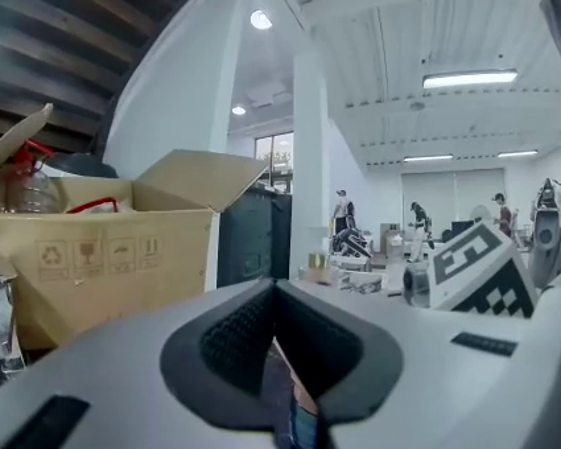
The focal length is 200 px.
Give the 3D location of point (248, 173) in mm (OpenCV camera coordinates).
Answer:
(-96, -153, 582)

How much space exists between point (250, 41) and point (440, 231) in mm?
6659

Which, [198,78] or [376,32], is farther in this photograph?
[376,32]

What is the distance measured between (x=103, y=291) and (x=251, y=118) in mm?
7568

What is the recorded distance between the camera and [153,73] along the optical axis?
111.0cm

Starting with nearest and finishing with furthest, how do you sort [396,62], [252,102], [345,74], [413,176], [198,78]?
[198,78]
[396,62]
[345,74]
[413,176]
[252,102]

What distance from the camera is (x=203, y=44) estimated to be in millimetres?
813

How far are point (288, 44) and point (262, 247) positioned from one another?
5.614ft

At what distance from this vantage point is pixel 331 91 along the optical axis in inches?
84.11

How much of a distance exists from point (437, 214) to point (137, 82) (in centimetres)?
654.9

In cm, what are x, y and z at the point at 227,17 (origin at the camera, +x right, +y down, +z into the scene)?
(-28.9, -116.0, 73.2)

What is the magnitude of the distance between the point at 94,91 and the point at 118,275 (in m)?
1.87

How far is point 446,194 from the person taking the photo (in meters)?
4.46

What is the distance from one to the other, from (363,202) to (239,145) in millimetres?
5064

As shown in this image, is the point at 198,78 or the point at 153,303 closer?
the point at 153,303

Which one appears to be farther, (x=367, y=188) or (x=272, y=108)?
(x=272, y=108)

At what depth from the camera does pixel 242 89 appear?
502.3cm

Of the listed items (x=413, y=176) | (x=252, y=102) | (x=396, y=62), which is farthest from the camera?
(x=252, y=102)

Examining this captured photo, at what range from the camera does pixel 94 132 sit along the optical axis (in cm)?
128.2

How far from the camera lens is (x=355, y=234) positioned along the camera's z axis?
75.11 inches

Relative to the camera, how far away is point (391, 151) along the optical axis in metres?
4.00

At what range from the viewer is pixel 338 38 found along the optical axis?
4.616ft

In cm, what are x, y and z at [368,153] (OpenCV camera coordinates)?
(207.1, -156.4, 421.9)
